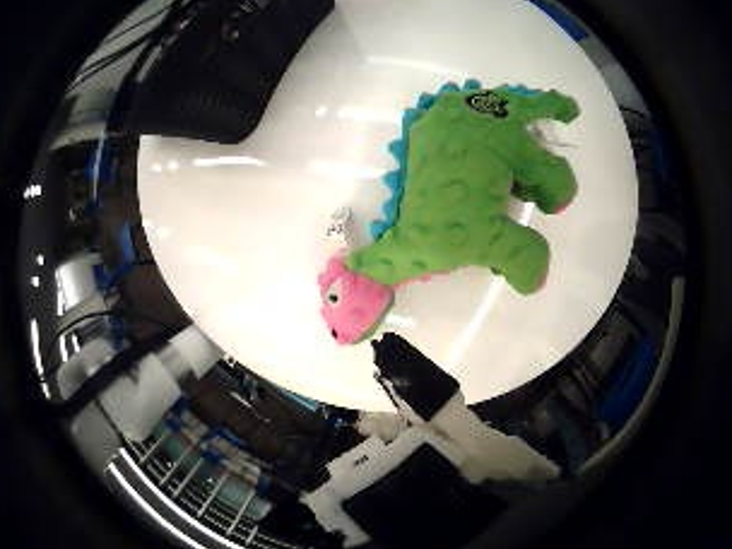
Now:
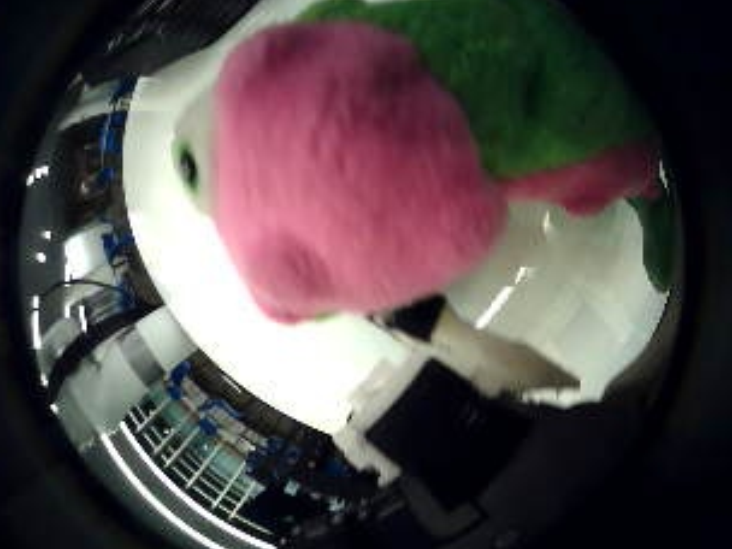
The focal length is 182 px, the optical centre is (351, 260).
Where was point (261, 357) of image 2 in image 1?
[288, 341]
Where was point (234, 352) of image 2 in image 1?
[266, 344]
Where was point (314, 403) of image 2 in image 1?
[322, 369]
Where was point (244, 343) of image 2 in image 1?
[276, 333]
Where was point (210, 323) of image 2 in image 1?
[249, 327]
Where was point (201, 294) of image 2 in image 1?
[244, 307]
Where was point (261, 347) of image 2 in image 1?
[289, 333]
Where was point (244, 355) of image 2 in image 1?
[274, 343]
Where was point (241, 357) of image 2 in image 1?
[272, 347]
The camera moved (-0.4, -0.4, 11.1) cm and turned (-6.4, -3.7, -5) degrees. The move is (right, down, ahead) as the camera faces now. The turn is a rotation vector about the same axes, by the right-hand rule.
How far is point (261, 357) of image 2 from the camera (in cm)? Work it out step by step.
Match in image 1: (288, 341)
Lens distortion: too large to triangulate
Depth by eye: about 12.8 cm
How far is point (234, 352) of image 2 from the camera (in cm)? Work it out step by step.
Match in image 1: (266, 344)
Lens distortion: too large to triangulate
Depth by eye: about 14.5 cm
